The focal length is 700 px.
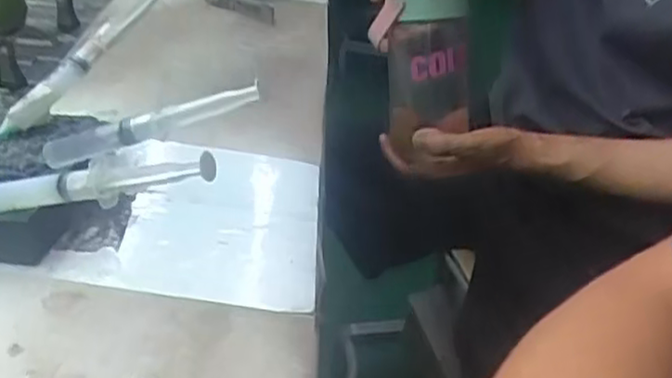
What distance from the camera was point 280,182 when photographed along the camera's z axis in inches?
20.13

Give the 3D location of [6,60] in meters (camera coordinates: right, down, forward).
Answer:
(-0.338, -0.132, 0.723)

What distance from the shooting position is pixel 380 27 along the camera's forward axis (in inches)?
27.39

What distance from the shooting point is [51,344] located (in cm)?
36.8

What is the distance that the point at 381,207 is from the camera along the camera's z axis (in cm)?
90.5

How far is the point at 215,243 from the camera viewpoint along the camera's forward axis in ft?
1.498

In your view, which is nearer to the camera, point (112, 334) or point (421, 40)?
point (112, 334)

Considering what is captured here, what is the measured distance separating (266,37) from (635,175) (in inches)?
16.57

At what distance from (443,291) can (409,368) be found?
146 mm

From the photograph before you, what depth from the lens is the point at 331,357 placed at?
1.192 m

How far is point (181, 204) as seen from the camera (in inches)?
19.04

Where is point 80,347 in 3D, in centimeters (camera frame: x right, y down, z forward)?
(-13.3, 8.3, 36.7)

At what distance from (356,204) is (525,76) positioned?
0.263m

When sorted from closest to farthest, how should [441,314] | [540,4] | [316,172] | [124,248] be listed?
1. [124,248]
2. [316,172]
3. [540,4]
4. [441,314]

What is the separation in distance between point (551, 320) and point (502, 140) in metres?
0.378

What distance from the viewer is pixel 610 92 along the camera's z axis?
30.29 inches

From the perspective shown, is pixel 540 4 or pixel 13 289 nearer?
pixel 13 289

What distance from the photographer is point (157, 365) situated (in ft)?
1.190

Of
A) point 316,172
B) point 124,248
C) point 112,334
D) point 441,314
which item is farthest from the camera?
point 441,314

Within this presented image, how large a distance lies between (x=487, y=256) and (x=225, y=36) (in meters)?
0.381

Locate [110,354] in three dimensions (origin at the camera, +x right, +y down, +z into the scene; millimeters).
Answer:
(-117, 86, 365)

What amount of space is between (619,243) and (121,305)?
1.747ft

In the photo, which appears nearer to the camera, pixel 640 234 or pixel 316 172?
pixel 316 172
